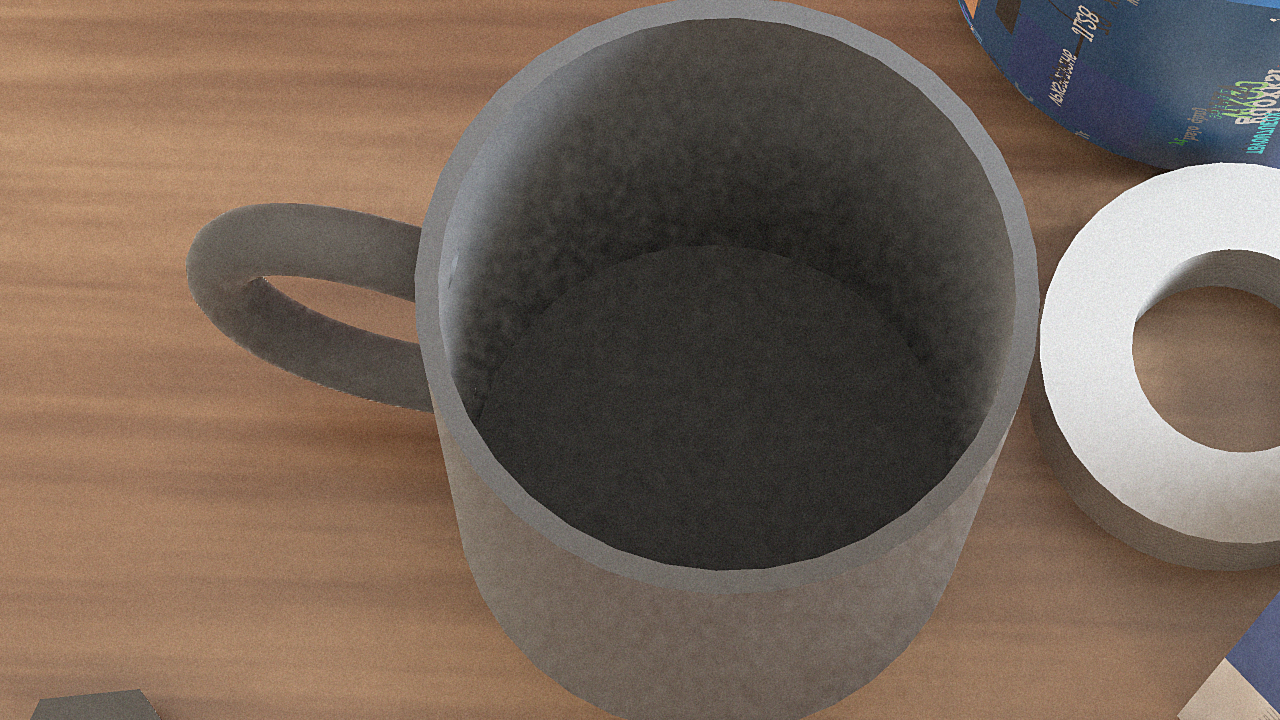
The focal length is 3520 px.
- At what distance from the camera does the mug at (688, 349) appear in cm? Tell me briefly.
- Roughly 54.7 centimetres from the viewpoint.
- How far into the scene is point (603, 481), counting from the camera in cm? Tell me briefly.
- Somewhere near 54.2 centimetres.
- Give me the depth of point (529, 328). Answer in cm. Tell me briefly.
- The depth is 54.8 centimetres.
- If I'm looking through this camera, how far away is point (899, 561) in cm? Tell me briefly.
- That's 45.1 centimetres.
